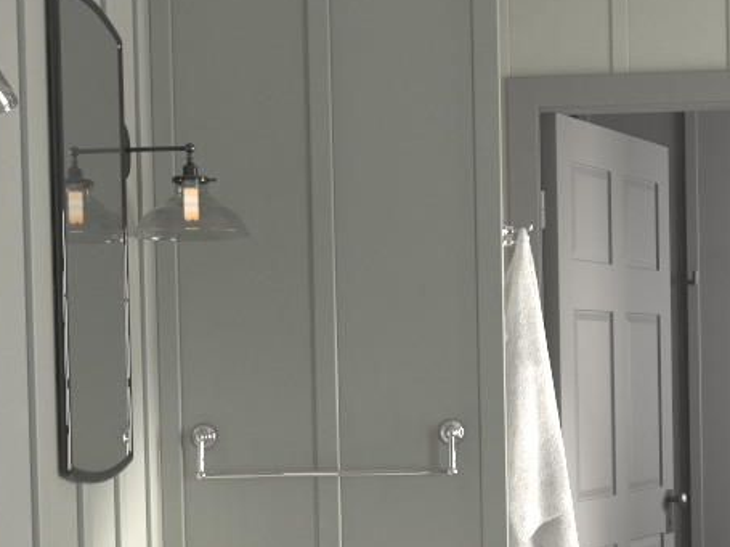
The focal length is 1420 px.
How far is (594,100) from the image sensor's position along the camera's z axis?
4095 mm

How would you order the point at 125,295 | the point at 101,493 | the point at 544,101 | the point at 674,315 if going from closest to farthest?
the point at 101,493, the point at 125,295, the point at 544,101, the point at 674,315

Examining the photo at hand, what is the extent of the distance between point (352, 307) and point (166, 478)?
557 mm

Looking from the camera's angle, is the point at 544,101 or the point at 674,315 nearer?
the point at 544,101

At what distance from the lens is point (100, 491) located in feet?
8.63

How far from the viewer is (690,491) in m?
5.27

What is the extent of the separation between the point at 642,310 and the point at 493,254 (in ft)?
5.39

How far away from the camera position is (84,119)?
2584 millimetres

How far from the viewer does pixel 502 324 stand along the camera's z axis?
3069 millimetres

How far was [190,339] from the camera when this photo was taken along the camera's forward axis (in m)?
3.14

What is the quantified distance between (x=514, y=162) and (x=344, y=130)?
1074 millimetres

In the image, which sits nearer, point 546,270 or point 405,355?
point 405,355

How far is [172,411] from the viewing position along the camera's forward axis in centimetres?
311

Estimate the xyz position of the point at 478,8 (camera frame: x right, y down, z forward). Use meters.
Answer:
(0.25, -0.57, 3.13)

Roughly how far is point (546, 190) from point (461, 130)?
110cm

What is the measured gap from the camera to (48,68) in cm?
245

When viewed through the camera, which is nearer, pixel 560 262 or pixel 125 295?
pixel 125 295

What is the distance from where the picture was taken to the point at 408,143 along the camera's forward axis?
10.2 ft

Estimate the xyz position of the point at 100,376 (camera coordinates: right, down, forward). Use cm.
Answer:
(-48, 19, 260)

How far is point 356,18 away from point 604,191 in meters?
1.49

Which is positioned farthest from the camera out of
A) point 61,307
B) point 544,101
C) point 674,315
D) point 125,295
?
point 674,315

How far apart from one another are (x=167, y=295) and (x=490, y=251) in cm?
71

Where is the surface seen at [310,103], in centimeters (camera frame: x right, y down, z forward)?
(-12, -37, 314)
